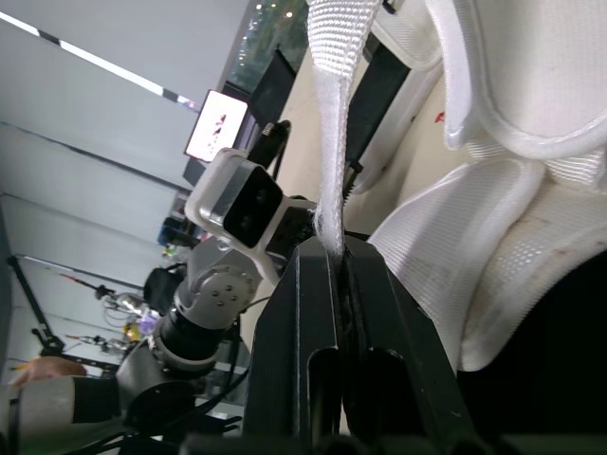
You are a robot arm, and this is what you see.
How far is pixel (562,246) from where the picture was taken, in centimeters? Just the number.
9.4
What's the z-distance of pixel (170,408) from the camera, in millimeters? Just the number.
328
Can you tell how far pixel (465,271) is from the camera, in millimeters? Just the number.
110
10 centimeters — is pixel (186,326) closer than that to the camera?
No
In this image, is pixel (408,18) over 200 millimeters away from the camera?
Yes
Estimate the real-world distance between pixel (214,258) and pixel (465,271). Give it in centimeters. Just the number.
22.3
